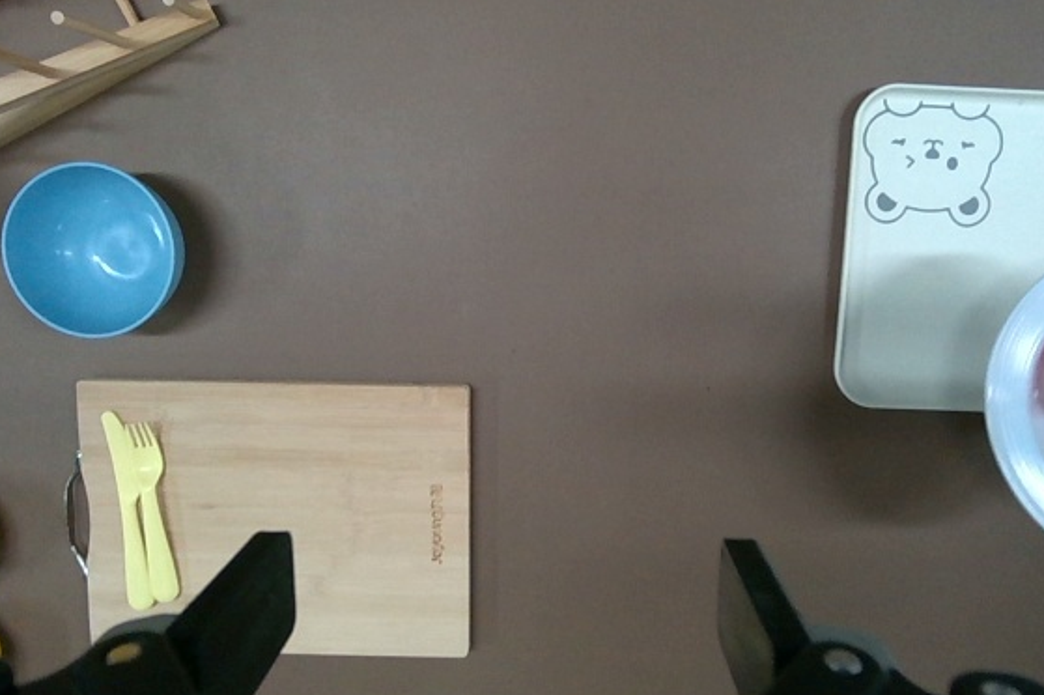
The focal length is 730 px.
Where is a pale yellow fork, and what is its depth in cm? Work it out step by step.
Location: (146, 451)
Edges: (141, 423), (169, 600)
Apparent size = √((169 - 141)² + (600 - 423)²) = 179 px
True size ≈ 15.5 cm
Distance = focal length × true size / apparent size = 730 × 15.5 / 179 = 63.2 cm
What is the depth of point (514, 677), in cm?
63.7
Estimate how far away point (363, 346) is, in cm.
61.1
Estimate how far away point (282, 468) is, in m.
0.609
